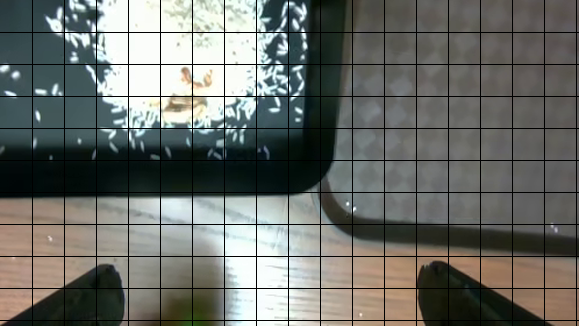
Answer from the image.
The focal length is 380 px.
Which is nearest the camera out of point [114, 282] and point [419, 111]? The closer one is point [114, 282].
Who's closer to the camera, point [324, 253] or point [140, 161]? Point [140, 161] is in front.
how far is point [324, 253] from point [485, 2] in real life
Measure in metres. About 0.194 meters, straight-line.
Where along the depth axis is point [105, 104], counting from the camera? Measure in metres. That's 0.218 meters.
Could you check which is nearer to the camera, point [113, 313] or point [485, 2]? Point [113, 313] is nearer.
